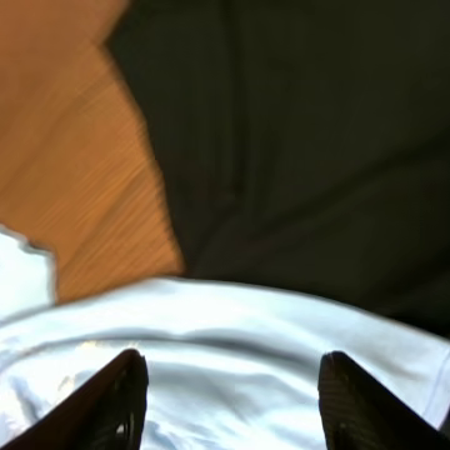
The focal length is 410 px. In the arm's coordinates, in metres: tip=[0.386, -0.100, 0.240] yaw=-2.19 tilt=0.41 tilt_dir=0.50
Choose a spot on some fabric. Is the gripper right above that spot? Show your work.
Fabric: pixel (233, 341)
Where the gripper would land: (349, 195)
Offset right in the picture: about -0.098 m
Offset up in the picture: about -0.151 m
Picture right, in the arm's axes = (cos(yaw), sin(yaw)) = (cos(-2.19), sin(-2.19)) = (-0.580, -0.814)
Picture up, in the arm's axes = (-sin(yaw), cos(yaw)) = (0.814, -0.580)
Move = offset right * picture right + offset up * picture up = -0.098 * (-0.580, -0.814) + (-0.151) * (0.814, -0.580) = (-0.066, 0.167) m
New position = tip + move = (0.386, -0.100) + (-0.066, 0.167) = (0.320, 0.067) m
Distance to move = sqrt((-0.066)^2 + 0.167^2) = 0.180 m
Lined up (within 0.02 m)? 0.180 >= 0.02, so no
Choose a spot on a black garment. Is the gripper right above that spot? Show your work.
Black garment: pixel (391, 138)
Where the gripper would land: (349, 195)
Offset right in the picture: about 0.027 m
Offset up in the picture: about 0.045 m
Picture right, in the arm's axes = (cos(yaw), sin(yaw)) = (cos(-2.19), sin(-2.19)) = (-0.580, -0.814)
Picture up, in the arm's axes = (-sin(yaw), cos(yaw)) = (0.814, -0.580)
Move = offset right * picture right + offset up * picture up = 0.027 * (-0.580, -0.814) + 0.045 * (0.814, -0.580) = (0.021, -0.048) m
New position = tip + move = (0.386, -0.100) + (0.021, -0.048) = (0.407, -0.148) m
Distance to move = sqrt(0.021^2 + (-0.048)^2) = 0.052 m
Lined up (within 0.02 m)? 0.052 >= 0.02, so no
